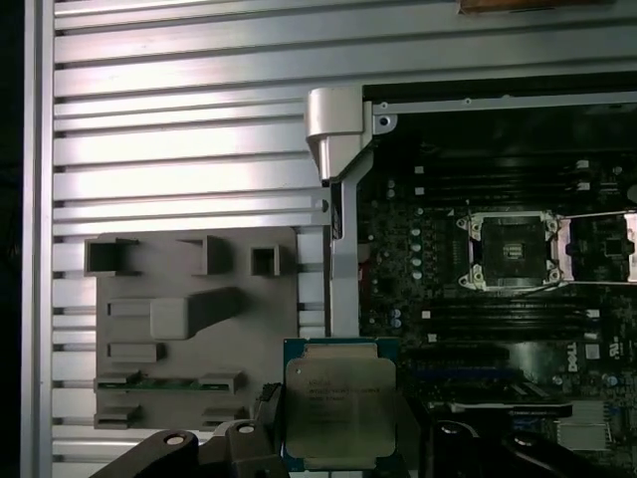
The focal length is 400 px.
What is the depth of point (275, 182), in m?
0.42
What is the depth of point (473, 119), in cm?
25.6
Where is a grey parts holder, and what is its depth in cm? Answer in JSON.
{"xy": [197, 314], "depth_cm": 29.0}
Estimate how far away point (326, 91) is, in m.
0.24
